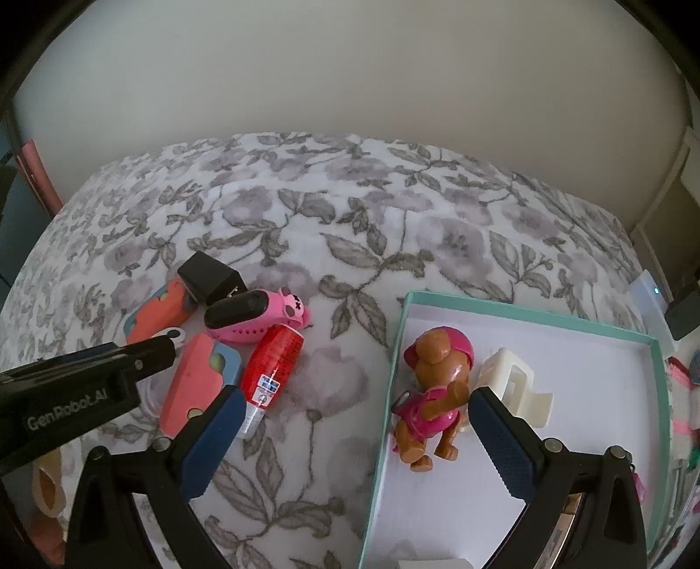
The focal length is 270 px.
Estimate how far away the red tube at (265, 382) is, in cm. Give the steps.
True size ~ 2.4 cm
Endpoints: (243, 371), (280, 390)
Size in the image = sqrt((280 - 243)**2 + (390 - 371)**2) = 42 px
Depth = focal length * true size / size in the image = 270 * 2.4 / 42 = 15.4 cm
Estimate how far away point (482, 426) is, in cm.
8.7
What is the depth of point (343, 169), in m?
0.282
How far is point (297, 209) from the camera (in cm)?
23.8
